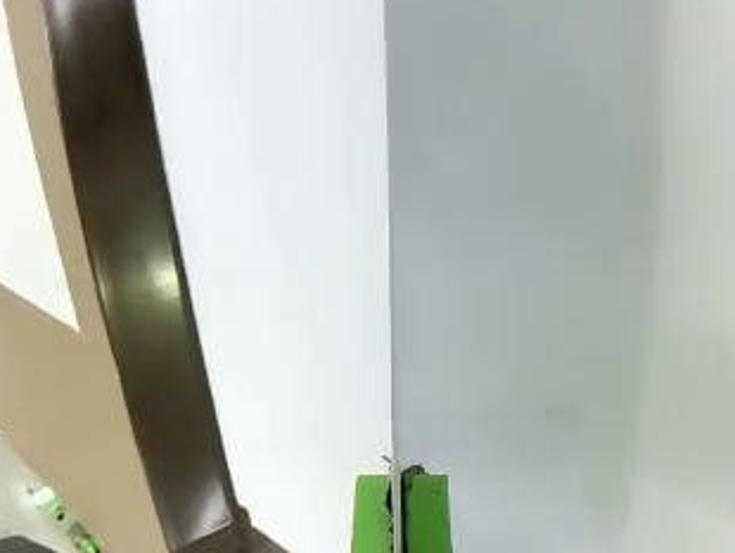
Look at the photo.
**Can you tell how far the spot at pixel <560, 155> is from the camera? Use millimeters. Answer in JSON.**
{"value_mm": 160}

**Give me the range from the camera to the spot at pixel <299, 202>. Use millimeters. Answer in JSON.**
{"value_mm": 233}

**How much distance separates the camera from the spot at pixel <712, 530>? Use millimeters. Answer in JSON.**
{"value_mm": 161}

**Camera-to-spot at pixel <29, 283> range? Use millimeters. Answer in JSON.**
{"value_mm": 476}

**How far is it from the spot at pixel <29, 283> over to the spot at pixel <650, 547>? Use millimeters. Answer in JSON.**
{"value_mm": 401}

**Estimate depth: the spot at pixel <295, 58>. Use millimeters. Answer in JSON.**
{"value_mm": 211}

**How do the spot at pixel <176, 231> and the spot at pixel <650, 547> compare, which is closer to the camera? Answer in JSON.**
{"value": "spot at pixel <650, 547>"}

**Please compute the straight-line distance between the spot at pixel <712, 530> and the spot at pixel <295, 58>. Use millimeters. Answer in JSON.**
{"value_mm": 148}

